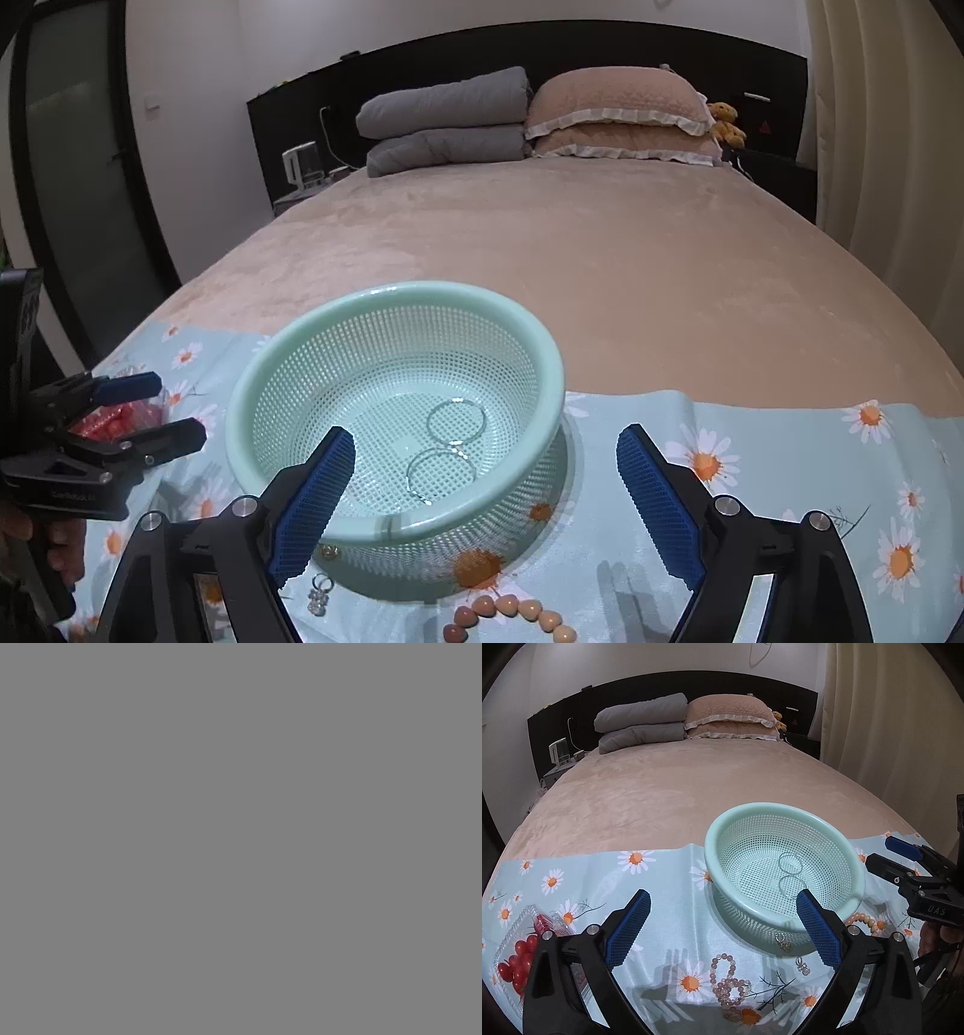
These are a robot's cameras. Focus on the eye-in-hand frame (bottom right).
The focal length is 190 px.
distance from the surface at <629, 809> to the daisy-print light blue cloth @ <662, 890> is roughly 0.248 meters
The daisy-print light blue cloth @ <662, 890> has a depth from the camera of 0.236 meters.
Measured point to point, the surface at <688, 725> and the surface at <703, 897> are 1.208 meters apart.
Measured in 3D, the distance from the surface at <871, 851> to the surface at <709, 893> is 0.358 meters.
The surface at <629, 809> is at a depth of 0.391 meters.
